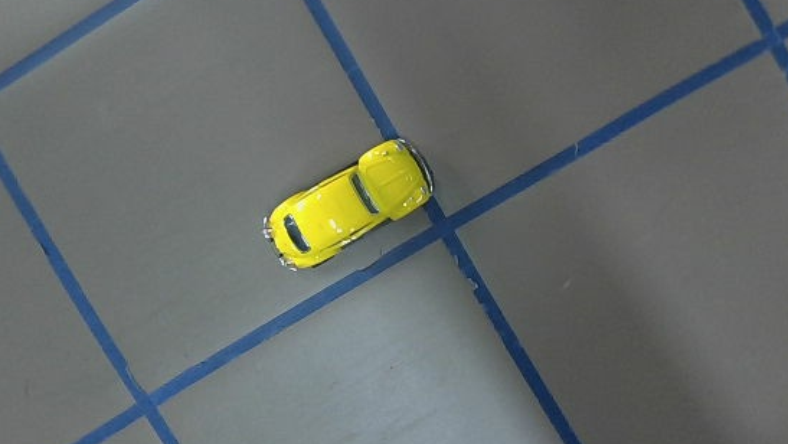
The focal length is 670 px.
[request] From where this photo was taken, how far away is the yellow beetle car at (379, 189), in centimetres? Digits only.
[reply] 38.7
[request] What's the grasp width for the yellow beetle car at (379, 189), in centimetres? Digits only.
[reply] 3.9
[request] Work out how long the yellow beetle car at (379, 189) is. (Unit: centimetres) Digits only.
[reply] 10.6
